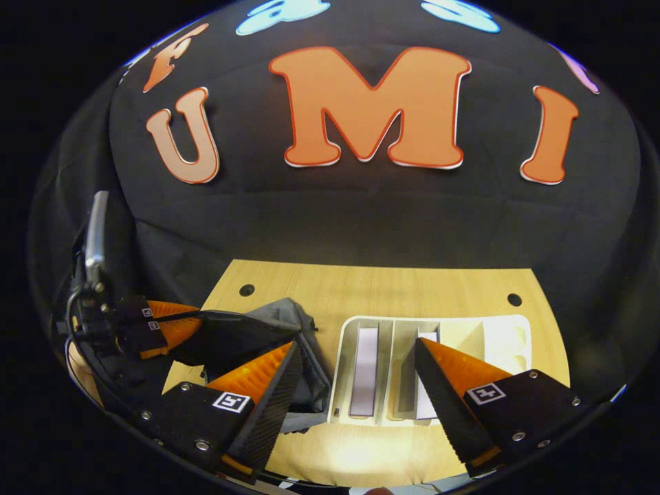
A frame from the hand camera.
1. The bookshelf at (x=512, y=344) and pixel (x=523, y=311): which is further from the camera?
pixel (x=523, y=311)
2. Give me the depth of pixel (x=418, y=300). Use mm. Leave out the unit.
548
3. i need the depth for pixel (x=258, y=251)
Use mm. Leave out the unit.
717
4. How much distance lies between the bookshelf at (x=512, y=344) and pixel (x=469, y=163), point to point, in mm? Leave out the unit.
393
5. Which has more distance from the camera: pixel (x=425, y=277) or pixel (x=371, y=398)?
pixel (x=425, y=277)
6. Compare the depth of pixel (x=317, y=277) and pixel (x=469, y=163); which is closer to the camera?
pixel (x=469, y=163)
